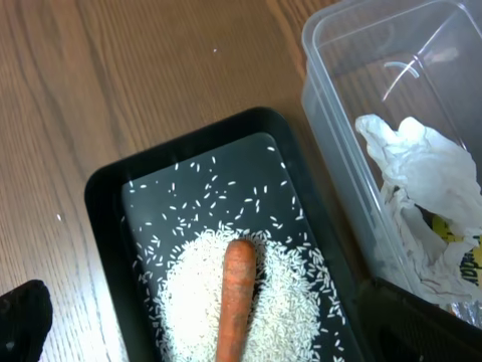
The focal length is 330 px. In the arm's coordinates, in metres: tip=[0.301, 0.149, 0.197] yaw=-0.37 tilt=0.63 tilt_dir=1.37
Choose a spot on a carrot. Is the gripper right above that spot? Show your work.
Carrot: pixel (240, 267)
Where the gripper would land: (226, 258)
Gap right in the picture ≈ 0.011 m
Gap up in the picture ≈ -0.007 m
Picture right, in the arm's axes = (cos(yaw), sin(yaw)) = (cos(-0.37), sin(-0.37)) = (0.932, -0.362)
Picture up, in the arm's axes = (-sin(yaw), cos(yaw)) = (0.362, 0.932)
Move = gap right * picture right + gap up * picture up = 0.011 * (0.932, -0.362) + (-0.007) * (0.362, 0.932) = (0.008, -0.011) m
Target = tip + move = (0.301, 0.149) + (0.008, -0.011) = (0.309, 0.138) m
Length of the move = sqrt(0.008^2 + (-0.011)^2) = 0.014 m
Lined up (within 0.02 m)? 0.014 < 0.02, so yes
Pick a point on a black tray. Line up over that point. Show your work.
Black tray: pixel (235, 140)
Where the gripper would land: (226, 258)
Gap right in the picture ≈ 0.008 m
Gap up in the picture ≈ 0.107 m
Picture right, in the arm's axes = (cos(yaw), sin(yaw)) = (cos(-0.37), sin(-0.37)) = (0.932, -0.362)
Picture up, in the arm's axes = (-sin(yaw), cos(yaw)) = (0.362, 0.932)
Move = gap right * picture right + gap up * picture up = 0.008 * (0.932, -0.362) + 0.107 * (0.362, 0.932) = (0.046, 0.097) m
Target = tip + move = (0.301, 0.149) + (0.046, 0.097) = (0.347, 0.246) m
Length of the move = sqrt(0.046^2 + 0.097^2) = 0.107 m
Already lined up (within 0.02 m)? 0.107 >= 0.02, so no
